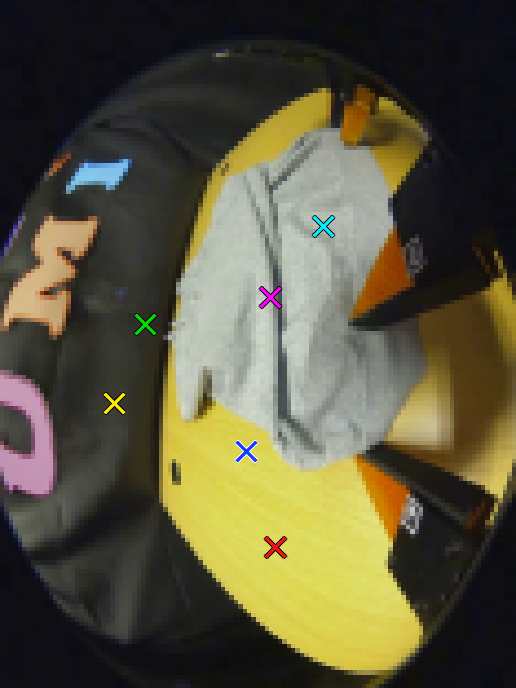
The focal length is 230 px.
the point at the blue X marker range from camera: 23.5 cm
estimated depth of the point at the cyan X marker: 19.1 cm
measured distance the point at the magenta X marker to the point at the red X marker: 25.4 cm
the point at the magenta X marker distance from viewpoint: 21.9 cm
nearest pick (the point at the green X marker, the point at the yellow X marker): the point at the yellow X marker
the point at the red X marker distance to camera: 16.4 cm
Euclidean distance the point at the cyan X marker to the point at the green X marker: 46.6 cm
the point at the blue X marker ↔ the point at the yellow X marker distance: 38.1 cm
